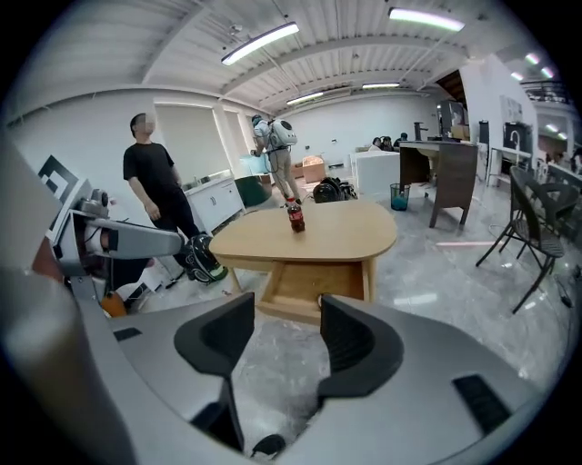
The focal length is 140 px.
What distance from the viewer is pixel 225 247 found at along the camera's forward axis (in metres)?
0.682

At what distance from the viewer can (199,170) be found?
236.5cm

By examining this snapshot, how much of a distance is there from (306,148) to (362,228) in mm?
5965

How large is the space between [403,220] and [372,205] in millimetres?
916

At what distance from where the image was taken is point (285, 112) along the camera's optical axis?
4.740m

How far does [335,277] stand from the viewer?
48.4 cm

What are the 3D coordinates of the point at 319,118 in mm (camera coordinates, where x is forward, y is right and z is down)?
(4535, 1229, -4398)

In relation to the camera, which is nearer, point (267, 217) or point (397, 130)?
point (267, 217)

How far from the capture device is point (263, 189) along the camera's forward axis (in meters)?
2.982

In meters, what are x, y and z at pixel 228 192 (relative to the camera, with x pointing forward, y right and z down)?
(2.247, -1.048, -0.643)

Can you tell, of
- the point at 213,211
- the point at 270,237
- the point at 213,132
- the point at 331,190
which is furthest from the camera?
the point at 213,132

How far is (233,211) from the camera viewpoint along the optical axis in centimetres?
233.2

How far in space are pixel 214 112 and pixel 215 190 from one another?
7.981 feet

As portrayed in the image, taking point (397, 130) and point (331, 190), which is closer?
point (331, 190)

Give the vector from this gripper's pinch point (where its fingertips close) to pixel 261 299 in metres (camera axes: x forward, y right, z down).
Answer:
(0.334, -0.088, 0.192)

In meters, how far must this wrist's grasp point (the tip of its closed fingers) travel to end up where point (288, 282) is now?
0.450

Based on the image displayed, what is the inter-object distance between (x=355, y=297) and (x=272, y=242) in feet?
1.288

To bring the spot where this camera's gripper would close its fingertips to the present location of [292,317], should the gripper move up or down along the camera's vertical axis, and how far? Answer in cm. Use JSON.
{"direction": "down", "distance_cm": 21.7}

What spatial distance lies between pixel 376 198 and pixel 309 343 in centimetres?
200.0

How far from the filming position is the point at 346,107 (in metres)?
3.939

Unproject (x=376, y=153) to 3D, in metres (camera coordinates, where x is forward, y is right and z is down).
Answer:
(1.929, 1.478, -1.272)

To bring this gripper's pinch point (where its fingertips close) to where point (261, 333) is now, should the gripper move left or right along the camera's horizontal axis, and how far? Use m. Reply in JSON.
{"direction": "left", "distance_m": 0.147}

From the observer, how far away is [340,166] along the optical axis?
529.3 cm

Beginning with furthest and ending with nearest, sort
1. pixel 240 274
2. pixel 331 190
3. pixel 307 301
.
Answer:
pixel 331 190
pixel 240 274
pixel 307 301

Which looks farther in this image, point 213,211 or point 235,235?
point 213,211

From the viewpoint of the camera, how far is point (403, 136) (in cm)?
315.2

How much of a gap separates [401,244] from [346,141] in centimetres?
538.0
